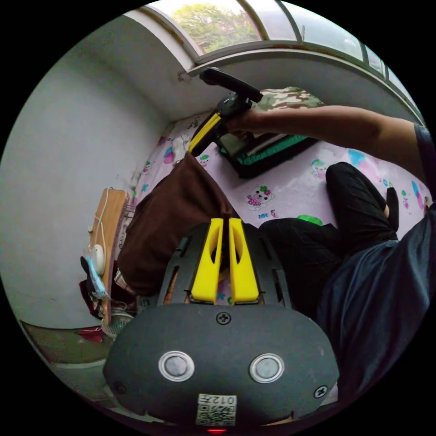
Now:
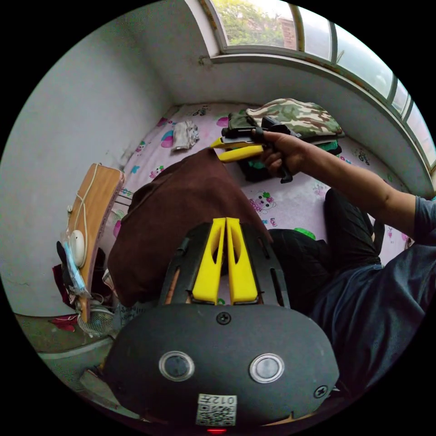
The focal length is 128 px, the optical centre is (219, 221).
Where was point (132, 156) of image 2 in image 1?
[141, 176]
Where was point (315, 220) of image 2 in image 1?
[319, 205]
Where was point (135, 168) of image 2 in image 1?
[144, 186]
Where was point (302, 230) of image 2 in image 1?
[305, 217]
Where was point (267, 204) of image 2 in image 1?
[265, 197]
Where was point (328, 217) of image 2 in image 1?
[332, 198]
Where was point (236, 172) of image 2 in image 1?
[231, 173]
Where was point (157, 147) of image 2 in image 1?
[161, 164]
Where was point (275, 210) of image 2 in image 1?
[274, 202]
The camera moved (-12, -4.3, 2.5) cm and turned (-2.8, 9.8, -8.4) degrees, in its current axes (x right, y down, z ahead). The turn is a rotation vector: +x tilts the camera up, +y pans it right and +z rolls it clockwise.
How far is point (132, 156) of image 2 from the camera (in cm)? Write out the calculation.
Same point in image 1: (141, 176)
Lens distortion: too large to triangulate
Depth by eye ≈ 115.9 cm
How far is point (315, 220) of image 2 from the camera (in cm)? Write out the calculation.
Same point in image 1: (319, 205)
Lens distortion: too large to triangulate
Depth by eye ≈ 66.4 cm
